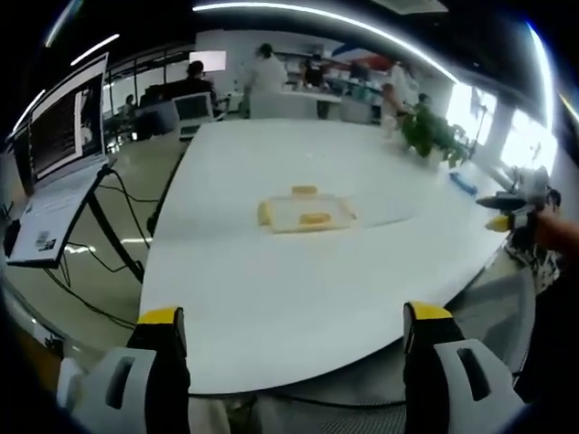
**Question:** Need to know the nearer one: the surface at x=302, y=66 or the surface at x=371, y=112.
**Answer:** The surface at x=371, y=112

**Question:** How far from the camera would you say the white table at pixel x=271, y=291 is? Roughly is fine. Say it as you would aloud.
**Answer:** Twenty-seven centimetres

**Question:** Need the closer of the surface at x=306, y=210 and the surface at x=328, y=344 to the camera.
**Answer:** The surface at x=328, y=344

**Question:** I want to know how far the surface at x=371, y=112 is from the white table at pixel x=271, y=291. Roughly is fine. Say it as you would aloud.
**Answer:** Three hundred eight centimetres

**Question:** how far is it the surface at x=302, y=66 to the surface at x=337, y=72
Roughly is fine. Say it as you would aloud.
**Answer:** Ninety-six centimetres

